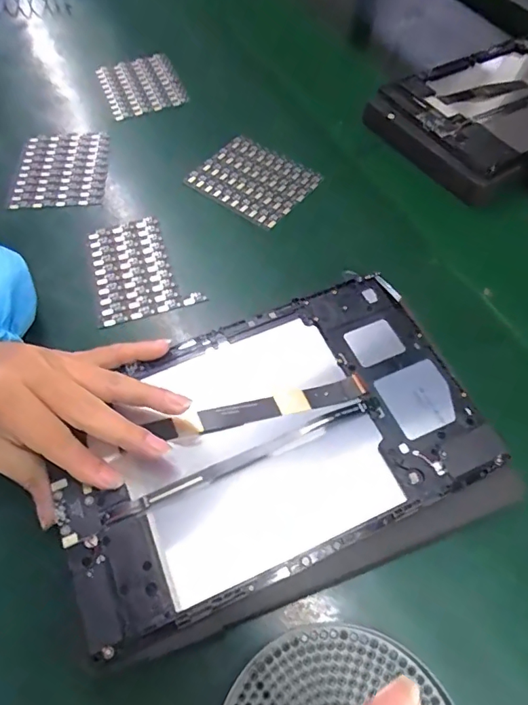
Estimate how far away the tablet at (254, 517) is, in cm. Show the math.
Edge pixels: (62, 545), (458, 379)
Real size ≈ 24.7 cm
Apparent size = √((458 − 62)² + (545 − 379)²) = 429 px
Focal length ≈ 470 px
Distance from the camera = focal length × real size / apparent size = 470 × 24.7 / 429 = 27.1 cm
